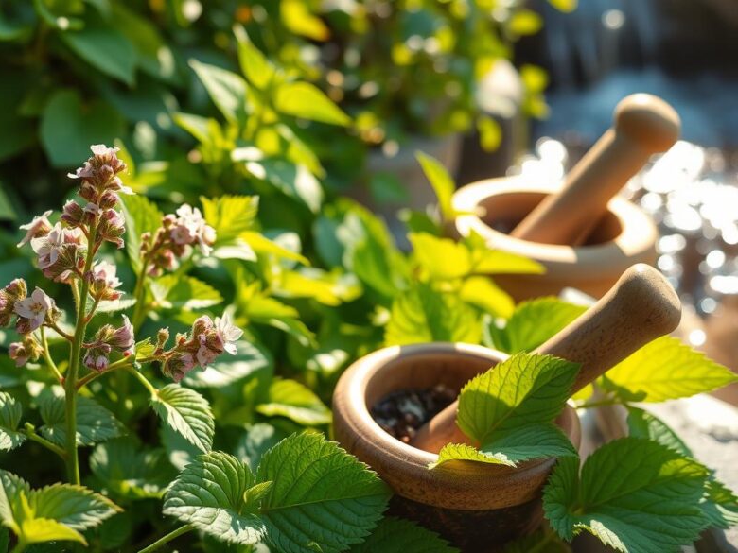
Question: Not the length, the width: how wide is the leaf stem at (72, 388)?
Answer: 0.4 cm

Question: Before I pick it up, is the cluster of flowers at (100, 276) wider than 20 cm?
A: No B: Yes
Answer: A

Question: Tell me the distance from the camera to the cluster of flowers at (100, 276).
A: 109.6 cm B: 210.5 cm C: 57.1 cm D: 29.7 cm
Answer: C

